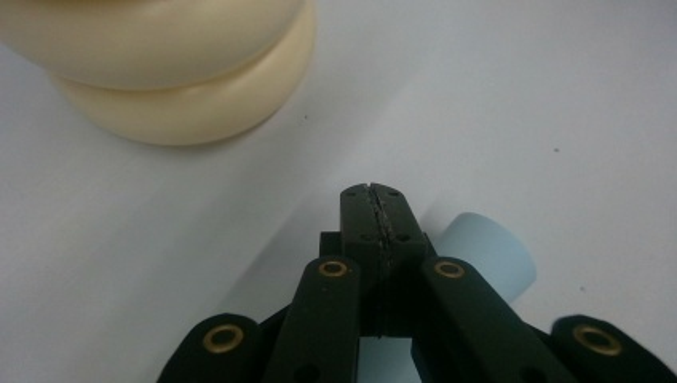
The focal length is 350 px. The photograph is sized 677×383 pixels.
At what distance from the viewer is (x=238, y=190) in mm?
134

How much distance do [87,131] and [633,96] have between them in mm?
244

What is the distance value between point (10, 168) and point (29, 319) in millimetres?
59

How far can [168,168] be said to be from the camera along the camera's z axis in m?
0.136

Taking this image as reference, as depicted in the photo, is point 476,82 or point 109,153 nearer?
point 109,153

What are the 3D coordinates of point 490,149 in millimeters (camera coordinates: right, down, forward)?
(65, -18, 148)

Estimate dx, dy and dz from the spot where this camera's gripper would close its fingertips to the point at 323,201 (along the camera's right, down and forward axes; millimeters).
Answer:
(-15, -3, 21)

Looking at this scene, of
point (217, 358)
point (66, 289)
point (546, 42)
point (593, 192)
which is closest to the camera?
point (217, 358)

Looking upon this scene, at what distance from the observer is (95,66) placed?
91 mm

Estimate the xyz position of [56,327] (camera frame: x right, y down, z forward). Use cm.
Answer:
(-9.3, 4.5, 11.3)

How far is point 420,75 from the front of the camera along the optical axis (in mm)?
160

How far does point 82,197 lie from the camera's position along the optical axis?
129 mm

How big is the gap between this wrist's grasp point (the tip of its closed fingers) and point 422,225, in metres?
0.031

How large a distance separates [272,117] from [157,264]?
7.2cm

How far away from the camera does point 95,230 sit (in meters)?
0.125

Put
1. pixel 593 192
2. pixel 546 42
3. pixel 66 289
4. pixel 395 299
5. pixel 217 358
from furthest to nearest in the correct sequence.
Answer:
pixel 546 42, pixel 593 192, pixel 66 289, pixel 395 299, pixel 217 358

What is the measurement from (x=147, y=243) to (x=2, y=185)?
60mm

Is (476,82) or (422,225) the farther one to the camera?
(476,82)

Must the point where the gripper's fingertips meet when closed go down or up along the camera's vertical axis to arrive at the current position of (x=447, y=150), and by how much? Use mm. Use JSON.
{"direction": "up", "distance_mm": 25}

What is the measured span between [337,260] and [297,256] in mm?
59

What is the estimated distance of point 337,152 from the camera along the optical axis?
14.3cm

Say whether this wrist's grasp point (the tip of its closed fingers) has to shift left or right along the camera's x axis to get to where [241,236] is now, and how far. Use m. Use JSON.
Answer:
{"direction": "left", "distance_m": 0.045}

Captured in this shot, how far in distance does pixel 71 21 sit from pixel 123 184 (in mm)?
67

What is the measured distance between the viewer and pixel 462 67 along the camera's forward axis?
0.163m

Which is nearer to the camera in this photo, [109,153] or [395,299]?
[395,299]

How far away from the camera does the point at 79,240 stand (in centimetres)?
12.4

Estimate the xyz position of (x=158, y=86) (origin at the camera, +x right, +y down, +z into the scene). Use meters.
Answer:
(-0.053, -0.031, 0.101)
